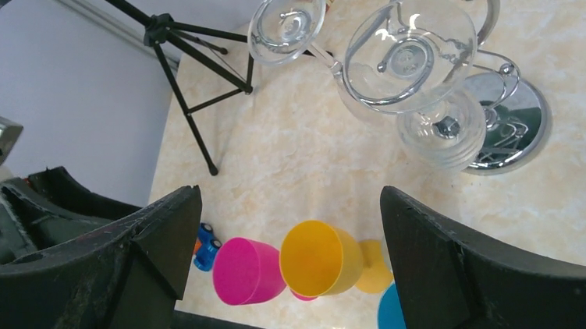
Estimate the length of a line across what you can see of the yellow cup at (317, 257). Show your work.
Real size ≈ 9.5 cm
Opposite edges: (280, 262), (361, 252)
Size in pixels = √((361 − 280)² + (262 − 252)²) = 82 px
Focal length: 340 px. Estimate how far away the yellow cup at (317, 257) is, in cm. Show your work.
Depth = focal length × real size ÷ size in pixels = 340 × 9.5 ÷ 82 = 39.4 cm
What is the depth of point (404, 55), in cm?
19.0
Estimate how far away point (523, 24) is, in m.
0.484
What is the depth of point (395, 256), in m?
0.125
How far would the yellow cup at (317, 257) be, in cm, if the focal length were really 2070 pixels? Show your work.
Depth = focal length × real size ÷ size in pixels = 2070 × 9.5 ÷ 82 = 239.8 cm
